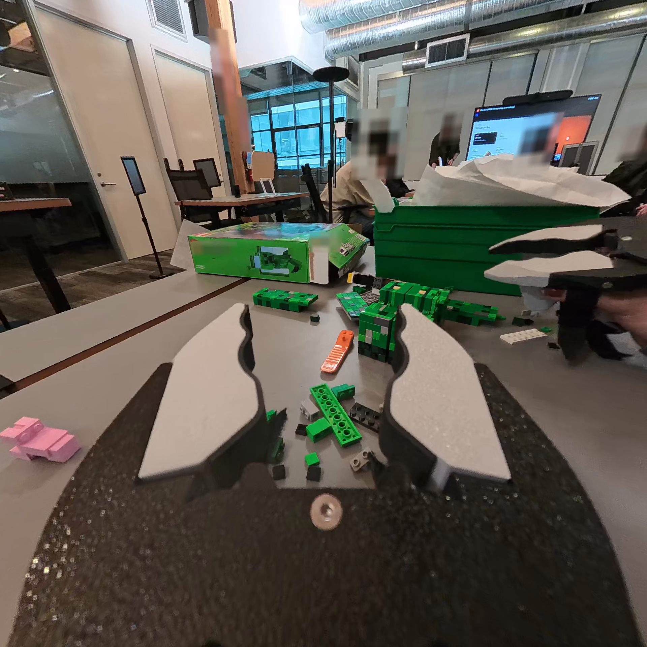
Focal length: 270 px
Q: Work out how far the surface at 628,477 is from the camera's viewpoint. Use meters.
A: 0.17m.
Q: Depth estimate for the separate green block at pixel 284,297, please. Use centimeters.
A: Around 40cm.
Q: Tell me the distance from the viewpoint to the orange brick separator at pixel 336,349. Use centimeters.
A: It's about 29cm away.
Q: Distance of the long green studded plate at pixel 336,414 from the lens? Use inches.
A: Around 8in.
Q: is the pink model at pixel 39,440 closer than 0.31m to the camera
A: Yes.
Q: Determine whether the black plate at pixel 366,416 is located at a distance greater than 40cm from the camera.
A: No.
